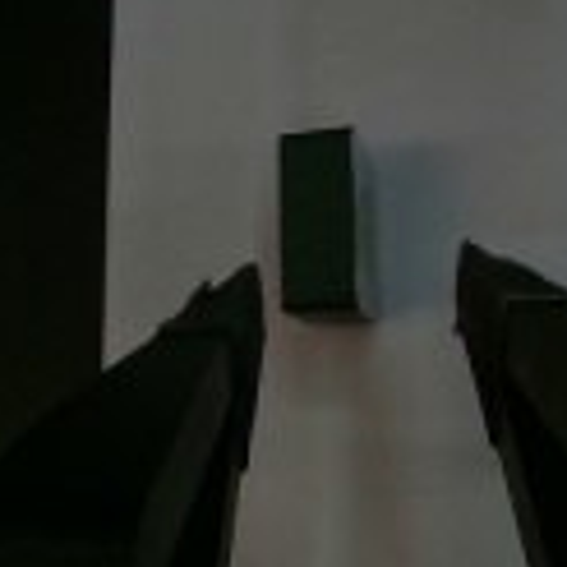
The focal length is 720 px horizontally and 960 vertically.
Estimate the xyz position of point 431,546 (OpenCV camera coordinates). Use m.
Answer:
(0.041, 0.055, 0.203)

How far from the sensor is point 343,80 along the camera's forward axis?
219 mm

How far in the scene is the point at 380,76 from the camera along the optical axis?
21.6 cm

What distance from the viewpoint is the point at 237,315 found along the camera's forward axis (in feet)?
0.394

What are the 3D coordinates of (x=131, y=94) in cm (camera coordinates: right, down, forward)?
(-5.0, -4.7, 23.9)

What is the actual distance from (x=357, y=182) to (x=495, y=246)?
4.5 cm

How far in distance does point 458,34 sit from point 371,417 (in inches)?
3.51

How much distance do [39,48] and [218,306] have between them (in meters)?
0.162

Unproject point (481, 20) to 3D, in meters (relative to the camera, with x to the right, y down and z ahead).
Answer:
(0.059, -0.059, 0.209)

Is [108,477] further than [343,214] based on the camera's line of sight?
No

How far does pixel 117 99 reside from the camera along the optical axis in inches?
9.48

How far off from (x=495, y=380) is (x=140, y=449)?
2.62 inches

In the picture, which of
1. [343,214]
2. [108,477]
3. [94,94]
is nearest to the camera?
[108,477]

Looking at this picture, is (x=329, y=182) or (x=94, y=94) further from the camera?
(x=94, y=94)

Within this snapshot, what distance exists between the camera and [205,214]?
0.749 feet

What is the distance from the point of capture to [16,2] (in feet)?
0.836

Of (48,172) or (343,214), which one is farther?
(48,172)

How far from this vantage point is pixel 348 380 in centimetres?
21.2

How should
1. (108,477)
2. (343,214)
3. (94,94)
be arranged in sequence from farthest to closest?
(94,94) > (343,214) > (108,477)

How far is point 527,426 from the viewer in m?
0.119

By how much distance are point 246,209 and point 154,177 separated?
3.3cm

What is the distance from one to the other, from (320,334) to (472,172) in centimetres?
5.7

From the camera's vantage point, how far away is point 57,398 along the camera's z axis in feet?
0.781
